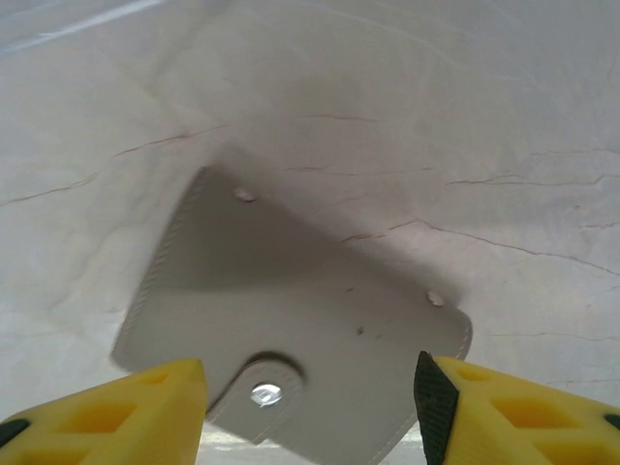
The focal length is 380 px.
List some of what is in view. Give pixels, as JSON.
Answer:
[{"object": "card holder", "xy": [292, 292]}]

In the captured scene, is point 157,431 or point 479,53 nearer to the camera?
point 157,431

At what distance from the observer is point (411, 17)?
0.112m

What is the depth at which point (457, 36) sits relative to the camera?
11.3 cm

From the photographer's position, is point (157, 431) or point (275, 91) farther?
point (275, 91)

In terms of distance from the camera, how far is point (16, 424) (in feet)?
0.203

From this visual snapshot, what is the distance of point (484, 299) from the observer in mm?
139

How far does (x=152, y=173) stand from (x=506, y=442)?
12.0 centimetres

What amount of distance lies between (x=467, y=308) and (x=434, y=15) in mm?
99

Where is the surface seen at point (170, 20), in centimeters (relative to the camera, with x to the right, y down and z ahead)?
(-4.1, -6.4, 11.3)

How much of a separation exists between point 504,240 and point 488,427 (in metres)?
0.088

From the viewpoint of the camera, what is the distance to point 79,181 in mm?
129

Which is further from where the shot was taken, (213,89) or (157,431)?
(213,89)

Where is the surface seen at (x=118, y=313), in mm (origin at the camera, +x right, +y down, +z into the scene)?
(-71, 30, 144)

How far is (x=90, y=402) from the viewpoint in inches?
2.71

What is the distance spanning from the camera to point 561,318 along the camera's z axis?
0.141m

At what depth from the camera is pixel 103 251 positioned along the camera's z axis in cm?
13.7

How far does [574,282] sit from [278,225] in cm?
10.9
